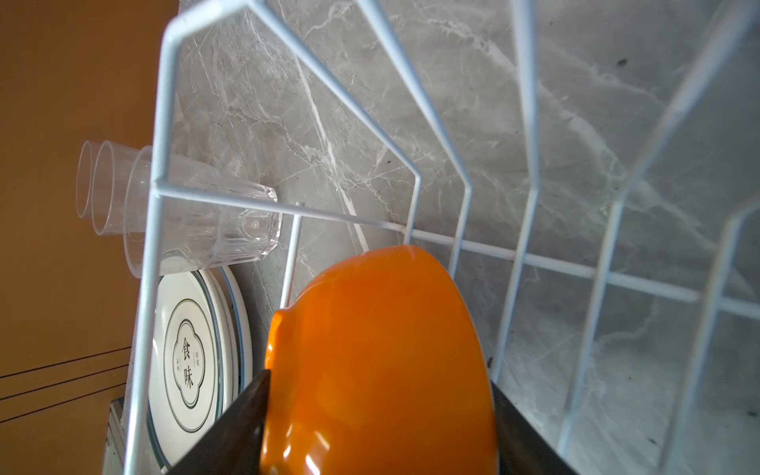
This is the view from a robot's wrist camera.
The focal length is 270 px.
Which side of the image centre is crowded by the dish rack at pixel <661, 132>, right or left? Right
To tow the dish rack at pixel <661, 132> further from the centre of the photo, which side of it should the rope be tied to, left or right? Right
